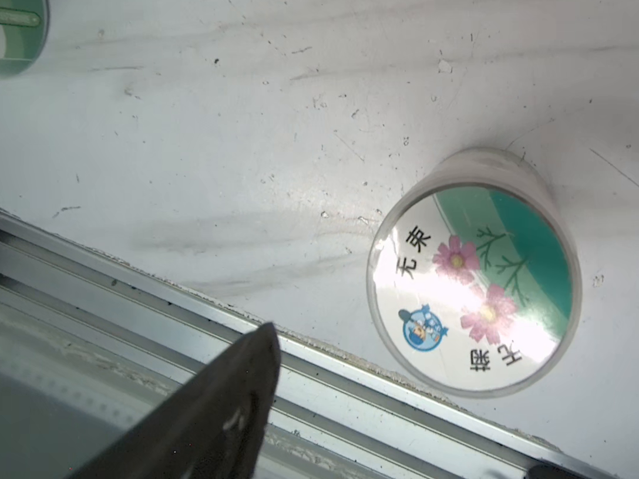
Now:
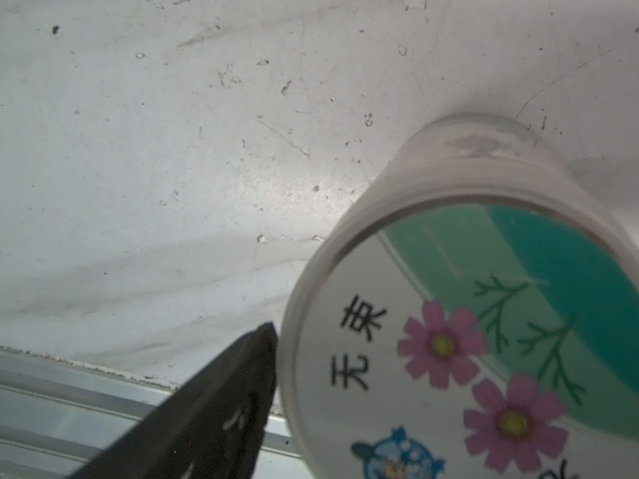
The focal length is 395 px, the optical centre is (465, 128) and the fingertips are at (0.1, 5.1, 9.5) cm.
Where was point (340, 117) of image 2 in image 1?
[388, 137]
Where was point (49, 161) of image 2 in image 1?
[195, 144]
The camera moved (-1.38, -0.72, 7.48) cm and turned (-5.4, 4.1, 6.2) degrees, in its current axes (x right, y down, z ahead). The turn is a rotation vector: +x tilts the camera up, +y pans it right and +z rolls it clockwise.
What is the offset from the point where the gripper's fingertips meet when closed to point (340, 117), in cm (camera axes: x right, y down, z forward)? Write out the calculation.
Match in image 1: (388, 137)
Lens distortion: small, but non-square pixels can throw off triangulation
Estimated depth: about 16.1 cm
Right of the camera = (x - centre x) * depth / focal length = (340 - 465) * 16.1 / 395 = -5.1 cm
Down from the camera = (y - centre y) * depth / focal length = (117 - 128) * 16.1 / 395 = -0.4 cm
Offset = (right, down, depth) - fingertips = (-5.1, -0.4, 16.1) - (0.1, 5.1, 9.5) = (-5.2, -5.5, 6.6) cm
Between the fingers? no
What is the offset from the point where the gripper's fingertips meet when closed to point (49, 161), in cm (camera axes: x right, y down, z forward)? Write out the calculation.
Match in image 1: (195, 144)
Lens distortion: small
Corrected for the turn = (195, 144) rotated by (5.4, -4.1, -6.2) degrees = (154, 139)
Parallax in x = 154 - 49 = 105 px
Pixels from centre = 154 - 465 = -311 px
Depth = (focal length * move right - pixels from centre * move ahead) / parallax = (395 * (-1.38) - (-311) * 7.48) / 105 = (-545.1 - (-2326.28)) / 105 = 1781.18 / 105 = 17.0 cm
Right of the camera = (x - centre x) * depth / focal length = (49 - 465) * 17.0 / 395 = -17.9 cm
Down from the camera = (y - centre y) * depth / focal length = (161 - 128) * 17.0 / 395 = 1.4 cm
Offset = (right, down, depth) - fingertips = (-17.9, 1.4, 17.0) - (0.1, 5.1, 9.5) = (-18.0, -3.7, 7.5) cm
Between the fingers? no
